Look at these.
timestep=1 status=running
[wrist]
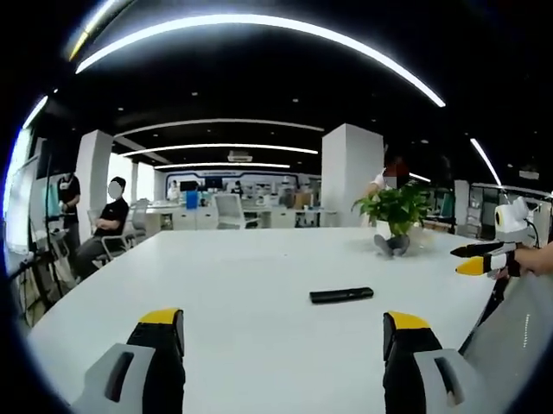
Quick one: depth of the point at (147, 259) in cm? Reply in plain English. Its depth is about 52.3 centimeters.
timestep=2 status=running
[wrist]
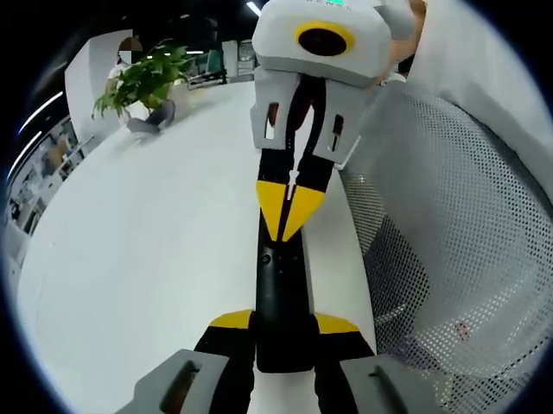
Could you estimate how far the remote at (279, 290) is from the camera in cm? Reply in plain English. Roughly 13.5 centimeters from the viewpoint.
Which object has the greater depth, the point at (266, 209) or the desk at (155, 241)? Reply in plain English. The desk at (155, 241) lies farther out.
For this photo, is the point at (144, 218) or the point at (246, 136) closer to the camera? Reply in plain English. The point at (144, 218) is nearer the lens.
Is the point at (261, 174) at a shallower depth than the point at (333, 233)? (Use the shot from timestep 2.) yes
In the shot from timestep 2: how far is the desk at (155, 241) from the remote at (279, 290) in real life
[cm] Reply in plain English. Looks like 14.5 centimeters.
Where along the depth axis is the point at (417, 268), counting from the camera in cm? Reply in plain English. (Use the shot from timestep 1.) The camera is 50.7 centimeters from the point at (417, 268).
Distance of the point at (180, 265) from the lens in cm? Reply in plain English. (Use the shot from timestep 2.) The point at (180, 265) sits about 14.8 centimeters away.
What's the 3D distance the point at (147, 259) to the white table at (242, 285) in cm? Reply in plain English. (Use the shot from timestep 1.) Approximately 41.5 centimeters.
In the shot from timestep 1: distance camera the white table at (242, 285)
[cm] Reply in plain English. 42.9 centimeters or so.
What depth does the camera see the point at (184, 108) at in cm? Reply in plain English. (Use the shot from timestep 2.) Somewhere near 44.6 centimeters.
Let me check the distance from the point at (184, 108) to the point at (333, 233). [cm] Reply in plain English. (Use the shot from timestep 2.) Around 60.9 centimeters, point to point.
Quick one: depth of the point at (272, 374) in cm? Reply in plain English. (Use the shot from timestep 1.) Estimated at 17.5 centimeters.
